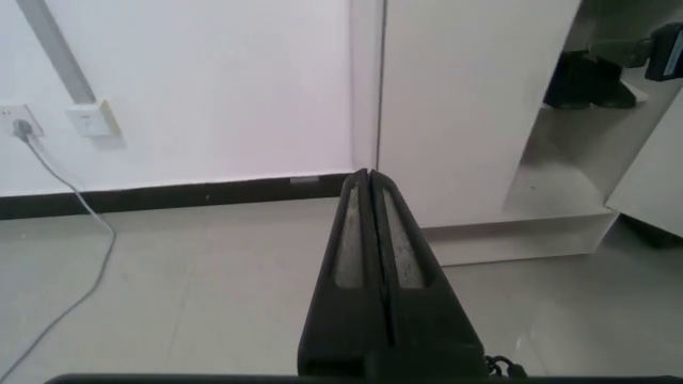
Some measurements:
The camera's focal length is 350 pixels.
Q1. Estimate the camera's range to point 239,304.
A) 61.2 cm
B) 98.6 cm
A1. A

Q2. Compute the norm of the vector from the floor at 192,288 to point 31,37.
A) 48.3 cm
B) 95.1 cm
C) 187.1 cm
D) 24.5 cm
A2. A

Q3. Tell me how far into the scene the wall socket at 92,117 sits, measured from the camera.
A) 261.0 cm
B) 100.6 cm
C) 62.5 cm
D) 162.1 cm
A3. C

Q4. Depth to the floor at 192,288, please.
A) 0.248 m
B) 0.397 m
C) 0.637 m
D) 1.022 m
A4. C

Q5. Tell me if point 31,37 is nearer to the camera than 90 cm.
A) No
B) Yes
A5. B

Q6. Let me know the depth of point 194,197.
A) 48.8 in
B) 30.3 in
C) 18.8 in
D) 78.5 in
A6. B

